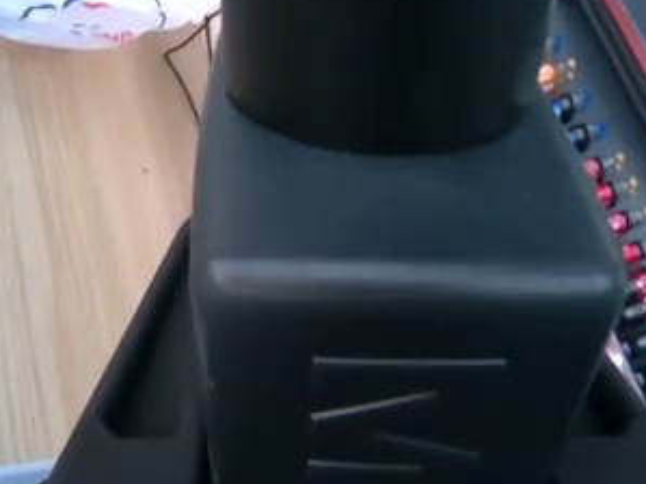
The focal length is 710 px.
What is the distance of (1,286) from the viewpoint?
0.192 meters

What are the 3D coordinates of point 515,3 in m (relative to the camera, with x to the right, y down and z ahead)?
(0.016, -0.020, 0.060)

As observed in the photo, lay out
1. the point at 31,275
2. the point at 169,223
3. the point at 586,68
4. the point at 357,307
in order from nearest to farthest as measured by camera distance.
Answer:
the point at 357,307 < the point at 31,275 < the point at 169,223 < the point at 586,68

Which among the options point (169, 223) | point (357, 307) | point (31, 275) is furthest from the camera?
point (169, 223)

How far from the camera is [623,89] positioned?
1956 mm

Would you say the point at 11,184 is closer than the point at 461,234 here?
No

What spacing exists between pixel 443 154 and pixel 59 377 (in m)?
0.168

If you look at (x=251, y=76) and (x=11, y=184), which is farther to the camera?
(x=11, y=184)

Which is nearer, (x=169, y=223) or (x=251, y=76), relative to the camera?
(x=251, y=76)

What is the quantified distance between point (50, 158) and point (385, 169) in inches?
8.25

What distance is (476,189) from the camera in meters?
0.063

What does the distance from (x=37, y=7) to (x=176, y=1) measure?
2.22 inches

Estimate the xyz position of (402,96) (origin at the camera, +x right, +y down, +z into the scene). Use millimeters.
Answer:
(7, -13, 62)

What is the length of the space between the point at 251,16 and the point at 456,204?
0.96 inches

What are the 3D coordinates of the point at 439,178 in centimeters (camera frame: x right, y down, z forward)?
(1.0, -0.6, 6.4)

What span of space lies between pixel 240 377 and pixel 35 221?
183 mm

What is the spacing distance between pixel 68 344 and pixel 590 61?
6.697 ft

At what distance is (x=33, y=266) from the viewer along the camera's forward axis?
0.693ft

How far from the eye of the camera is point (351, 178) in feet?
0.206

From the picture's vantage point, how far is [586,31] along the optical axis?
2.044m

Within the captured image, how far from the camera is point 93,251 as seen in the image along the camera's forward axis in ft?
0.817

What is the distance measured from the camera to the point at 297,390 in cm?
6.1

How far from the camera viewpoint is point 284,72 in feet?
0.207
